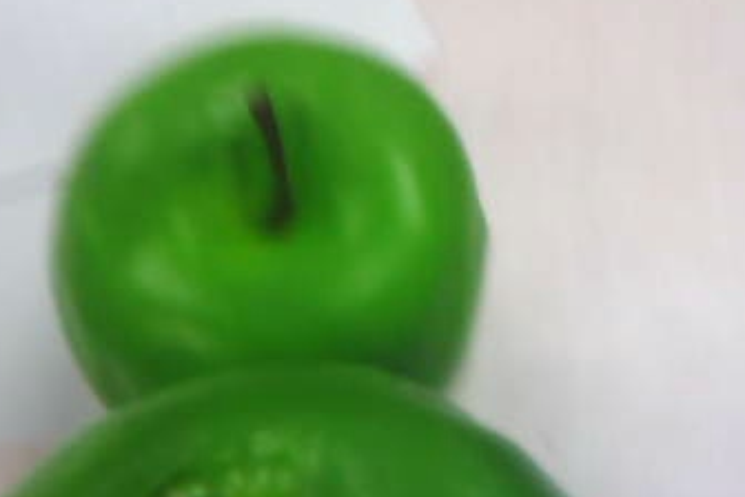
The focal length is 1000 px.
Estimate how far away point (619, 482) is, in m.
0.218
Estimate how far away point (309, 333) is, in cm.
15.8
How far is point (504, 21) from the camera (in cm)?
26.6
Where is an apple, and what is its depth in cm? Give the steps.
Pixel: (269, 205)
Edges: (59, 226), (477, 200)
Span in the image = √((477 - 59)² + (226 - 200)²) = 419 px
Actual span ≈ 7.1 cm
Distance = focal length · actual span / span in the image = 1000 · 7.1 / 419 = 16.9 cm
